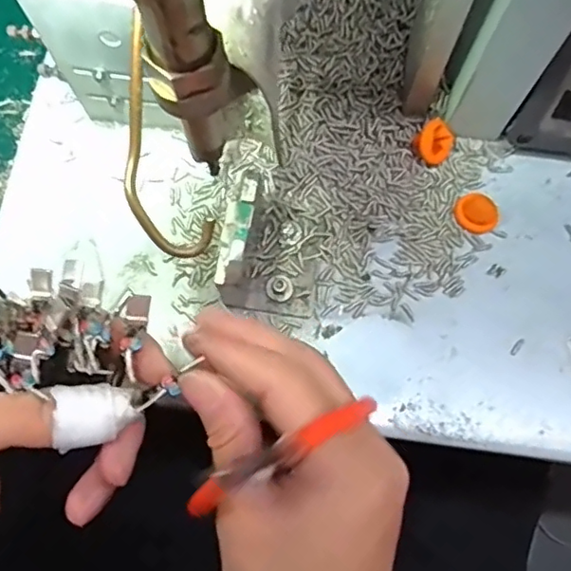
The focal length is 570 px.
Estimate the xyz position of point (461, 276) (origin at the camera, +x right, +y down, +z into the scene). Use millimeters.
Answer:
(82, -4, 266)

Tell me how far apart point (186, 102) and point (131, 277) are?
14.5cm

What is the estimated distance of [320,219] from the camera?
0.892ft

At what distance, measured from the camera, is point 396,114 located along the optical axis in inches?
11.28

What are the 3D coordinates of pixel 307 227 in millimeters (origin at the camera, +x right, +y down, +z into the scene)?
(11, -28, 270)

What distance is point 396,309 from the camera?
26.2 centimetres

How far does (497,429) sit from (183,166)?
18.9 cm

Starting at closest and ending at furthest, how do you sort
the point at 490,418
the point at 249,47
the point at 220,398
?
the point at 249,47
the point at 220,398
the point at 490,418

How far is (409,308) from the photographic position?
0.262m

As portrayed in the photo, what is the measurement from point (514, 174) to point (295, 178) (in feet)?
0.354

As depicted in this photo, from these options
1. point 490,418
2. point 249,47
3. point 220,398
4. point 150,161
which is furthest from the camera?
point 150,161

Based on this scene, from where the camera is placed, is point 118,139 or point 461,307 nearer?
point 461,307

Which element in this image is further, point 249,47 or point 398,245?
point 398,245

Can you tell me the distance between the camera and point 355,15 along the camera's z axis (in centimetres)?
30.2

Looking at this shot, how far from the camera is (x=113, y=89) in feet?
0.855

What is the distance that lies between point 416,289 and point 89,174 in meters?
0.168

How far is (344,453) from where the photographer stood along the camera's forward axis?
0.169 meters

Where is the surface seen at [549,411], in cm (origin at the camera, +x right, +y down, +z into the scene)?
(11.6, 5.5, 25.0)

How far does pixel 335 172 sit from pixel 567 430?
156 mm

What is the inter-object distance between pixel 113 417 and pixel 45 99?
0.605ft

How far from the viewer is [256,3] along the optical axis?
0.162 metres

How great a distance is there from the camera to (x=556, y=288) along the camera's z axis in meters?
0.265

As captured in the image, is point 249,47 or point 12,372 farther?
point 12,372
